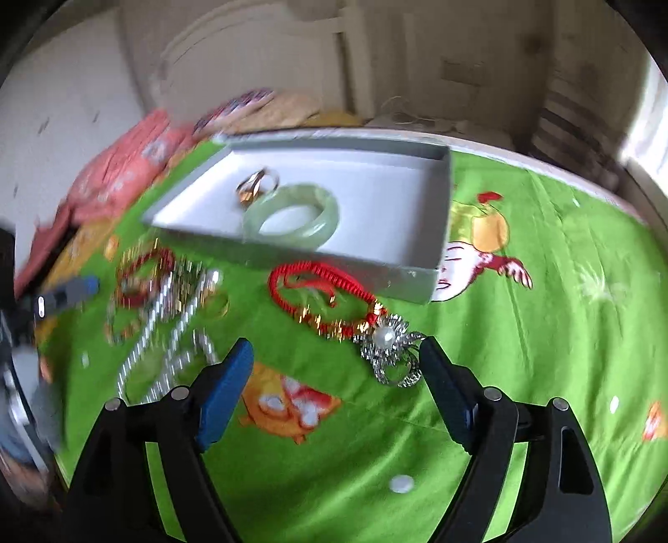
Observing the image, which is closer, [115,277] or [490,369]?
[490,369]

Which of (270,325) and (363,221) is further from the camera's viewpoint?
(363,221)

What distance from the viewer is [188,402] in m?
0.066

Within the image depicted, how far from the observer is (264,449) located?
10.4cm

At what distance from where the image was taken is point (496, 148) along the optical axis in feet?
0.902

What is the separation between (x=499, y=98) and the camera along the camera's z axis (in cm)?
60.6

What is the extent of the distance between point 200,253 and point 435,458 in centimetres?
22.7

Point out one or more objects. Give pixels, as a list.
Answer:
- box (434, 267)

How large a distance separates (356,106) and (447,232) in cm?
96.0

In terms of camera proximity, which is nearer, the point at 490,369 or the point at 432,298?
the point at 490,369

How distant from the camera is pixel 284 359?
0.136m

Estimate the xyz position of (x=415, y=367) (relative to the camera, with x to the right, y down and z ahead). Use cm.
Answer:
(4.0, 4.7, 12.1)

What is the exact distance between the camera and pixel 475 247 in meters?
0.168

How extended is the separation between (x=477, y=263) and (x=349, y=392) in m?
0.119

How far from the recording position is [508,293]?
0.458ft

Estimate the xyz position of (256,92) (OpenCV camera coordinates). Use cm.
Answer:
(-32.3, -73.6, 80.0)

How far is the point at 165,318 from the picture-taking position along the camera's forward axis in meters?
0.152

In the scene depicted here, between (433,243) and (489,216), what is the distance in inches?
2.84
